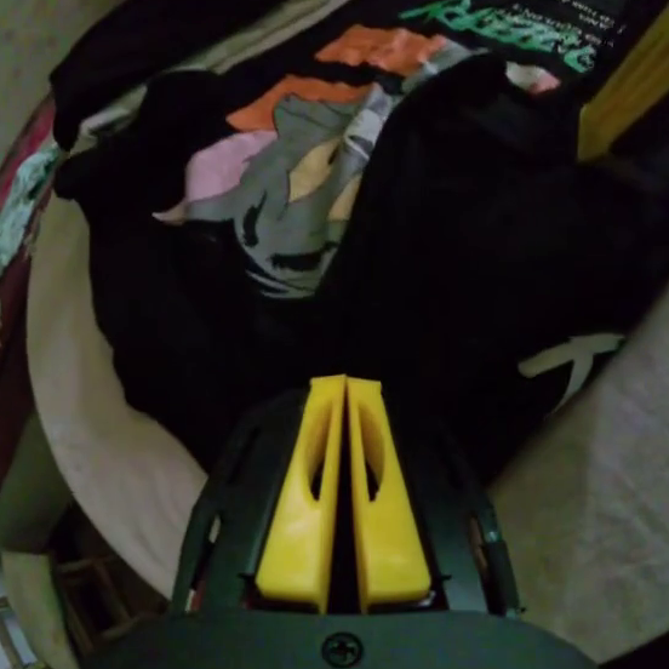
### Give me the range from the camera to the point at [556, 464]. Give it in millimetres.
119 millimetres

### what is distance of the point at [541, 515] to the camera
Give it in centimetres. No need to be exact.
12 centimetres

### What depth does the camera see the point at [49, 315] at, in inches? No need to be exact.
12 inches

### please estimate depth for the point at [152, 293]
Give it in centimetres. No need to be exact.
21 centimetres

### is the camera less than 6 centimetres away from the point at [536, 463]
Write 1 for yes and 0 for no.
0

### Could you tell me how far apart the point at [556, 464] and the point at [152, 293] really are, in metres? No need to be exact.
0.25 metres

